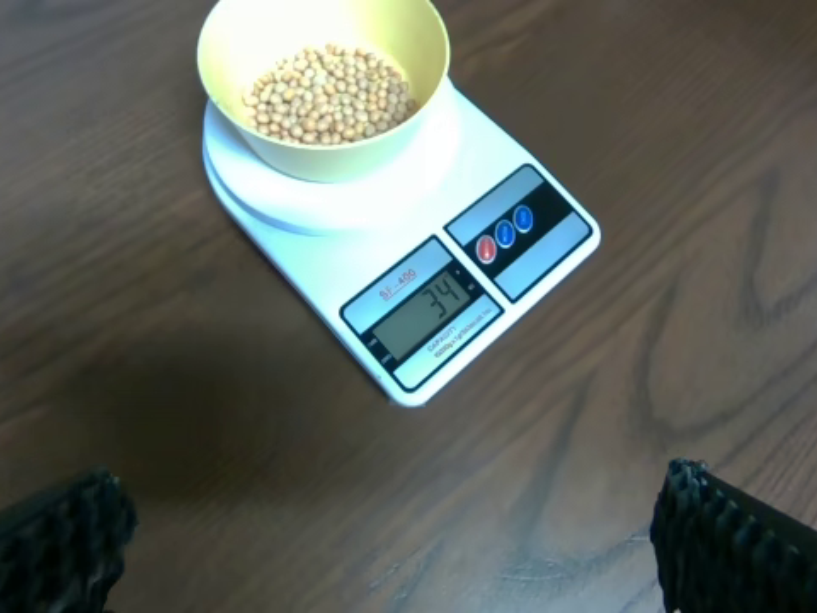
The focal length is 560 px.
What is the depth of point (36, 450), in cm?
26.2
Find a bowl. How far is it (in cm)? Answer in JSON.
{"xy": [259, 31], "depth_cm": 28.5}
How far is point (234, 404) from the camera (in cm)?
27.4
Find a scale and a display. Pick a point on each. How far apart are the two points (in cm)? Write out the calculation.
Scale: at (421, 249), depth ≈ 28.8 cm
Display: at (436, 303), depth ≈ 28.1 cm
Offset across the image ≈ 2.9 cm
Depth offset = 28.8 − 28.1 = 0.7 cm
Distance = √(offset across the image² + depth offset²) = √(2.9² + 0.7²) = 3.0 cm
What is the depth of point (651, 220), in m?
0.327
